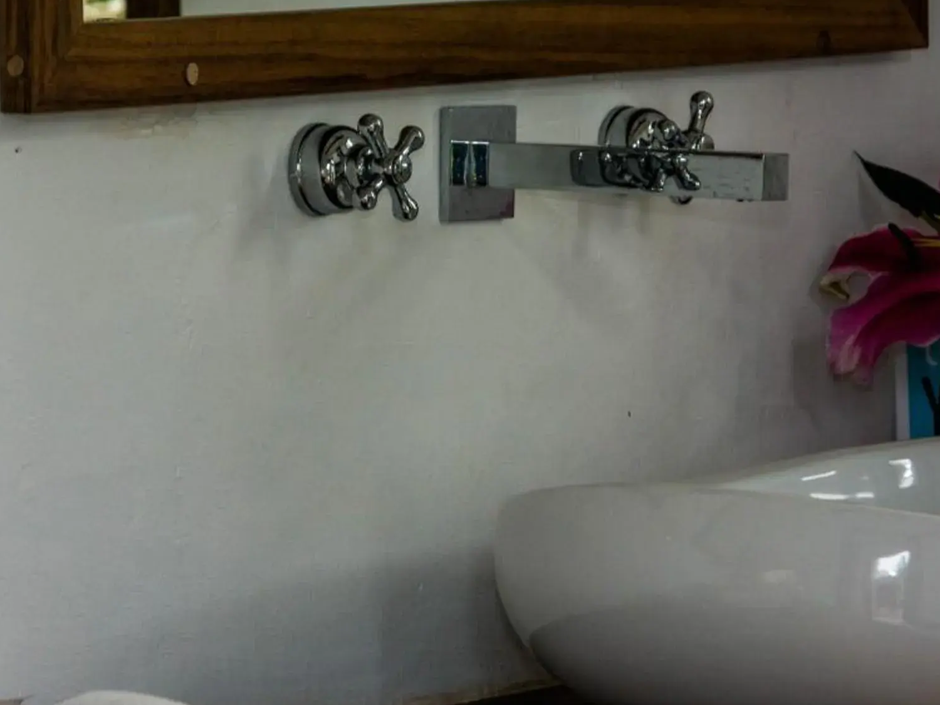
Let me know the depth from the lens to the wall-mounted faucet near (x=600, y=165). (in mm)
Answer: 2020 millimeters
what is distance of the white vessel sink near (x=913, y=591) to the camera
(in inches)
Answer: 70.3 inches
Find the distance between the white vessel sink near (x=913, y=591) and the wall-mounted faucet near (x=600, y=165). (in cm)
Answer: 36.0 centimeters
